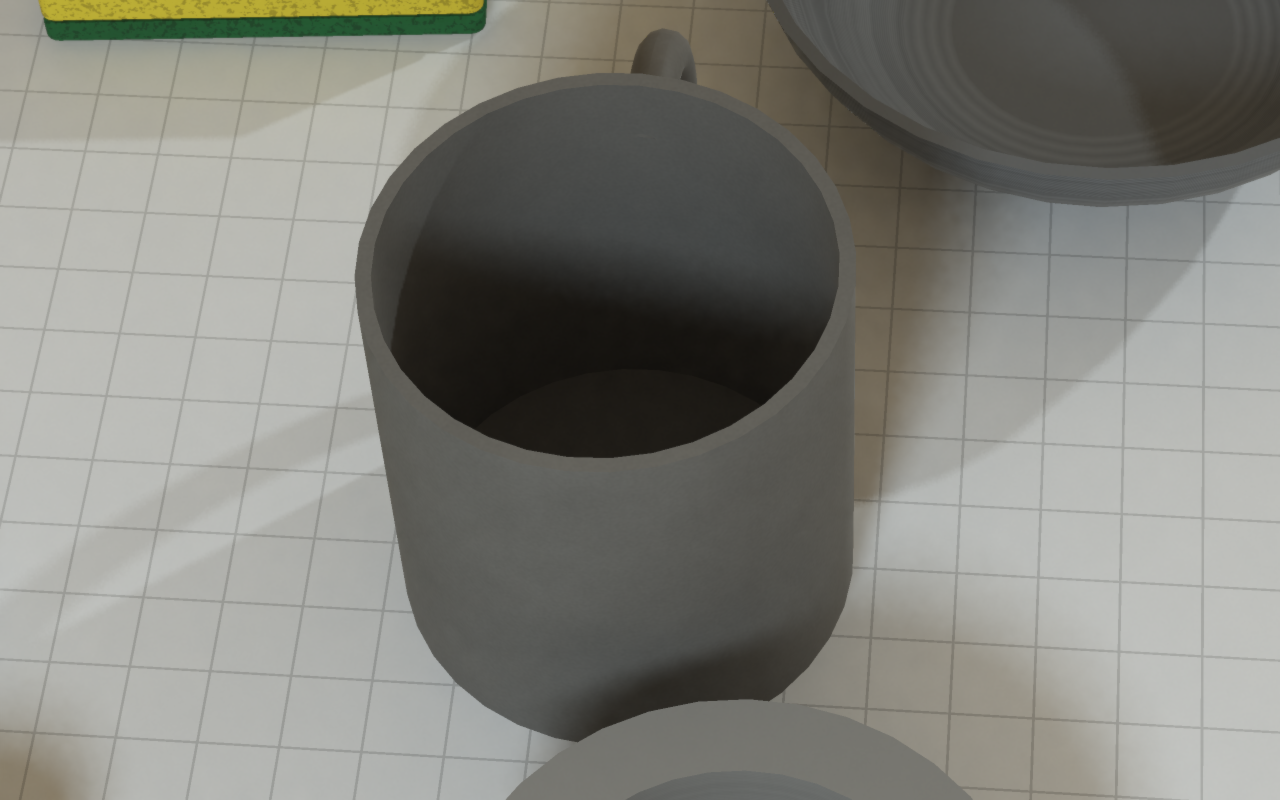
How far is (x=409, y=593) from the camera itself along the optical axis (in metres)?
0.738

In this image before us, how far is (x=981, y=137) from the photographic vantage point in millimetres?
803

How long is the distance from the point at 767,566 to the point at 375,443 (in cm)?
11.4

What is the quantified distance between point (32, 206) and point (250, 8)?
67mm

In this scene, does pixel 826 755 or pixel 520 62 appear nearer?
pixel 826 755

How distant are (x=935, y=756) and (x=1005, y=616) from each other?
3.5cm

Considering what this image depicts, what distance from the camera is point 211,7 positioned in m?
0.825

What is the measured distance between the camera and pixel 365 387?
0.777m

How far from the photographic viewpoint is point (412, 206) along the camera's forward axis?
69.3cm

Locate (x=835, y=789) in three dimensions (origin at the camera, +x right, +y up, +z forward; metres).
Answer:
(0.035, -0.070, 0.662)

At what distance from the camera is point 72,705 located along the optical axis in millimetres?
735

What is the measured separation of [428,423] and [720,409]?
0.401ft

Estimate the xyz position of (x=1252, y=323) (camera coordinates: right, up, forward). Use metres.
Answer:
(0.129, 0.016, 0.777)

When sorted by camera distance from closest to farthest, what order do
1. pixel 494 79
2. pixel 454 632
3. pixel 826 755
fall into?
pixel 826 755
pixel 454 632
pixel 494 79

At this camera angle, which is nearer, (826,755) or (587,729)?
(826,755)

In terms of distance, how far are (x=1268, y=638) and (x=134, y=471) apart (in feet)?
0.771

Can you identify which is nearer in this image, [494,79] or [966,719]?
[966,719]

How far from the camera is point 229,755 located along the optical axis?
28.62 inches

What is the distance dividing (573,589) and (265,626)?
92 millimetres

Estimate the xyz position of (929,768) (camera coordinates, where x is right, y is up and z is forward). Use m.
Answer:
(0.052, -0.066, 0.664)

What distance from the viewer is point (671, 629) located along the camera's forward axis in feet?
2.266

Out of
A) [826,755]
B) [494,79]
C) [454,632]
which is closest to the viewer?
[826,755]

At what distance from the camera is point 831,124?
0.813m
